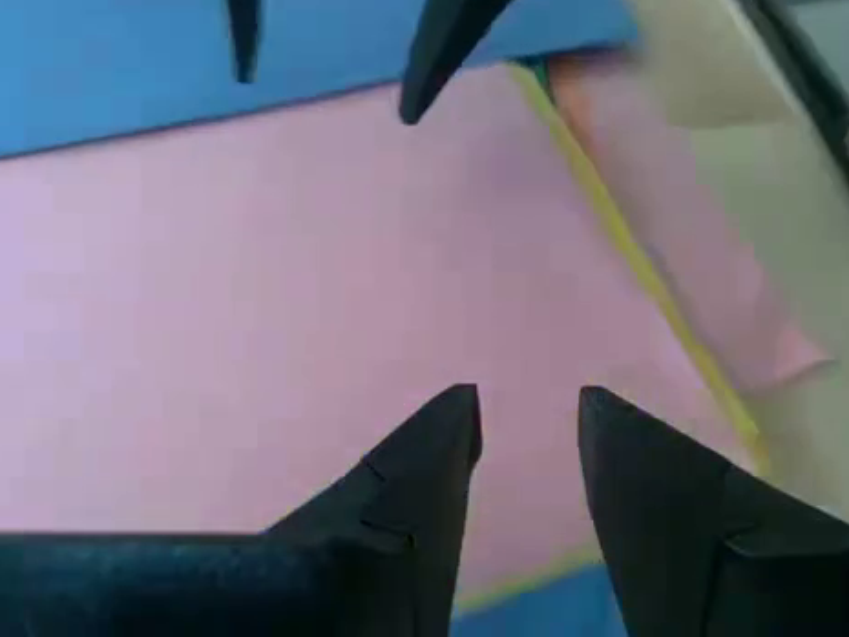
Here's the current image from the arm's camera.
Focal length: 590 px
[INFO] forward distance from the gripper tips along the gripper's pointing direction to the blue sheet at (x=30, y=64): 14 cm
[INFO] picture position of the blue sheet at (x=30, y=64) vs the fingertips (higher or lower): higher
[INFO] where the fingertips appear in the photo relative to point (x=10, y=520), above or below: above
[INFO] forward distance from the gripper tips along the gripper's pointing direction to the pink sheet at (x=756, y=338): 6 cm
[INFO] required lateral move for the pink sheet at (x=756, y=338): right
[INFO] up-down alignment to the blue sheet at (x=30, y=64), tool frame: 7 cm up
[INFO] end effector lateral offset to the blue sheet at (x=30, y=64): 18 cm left
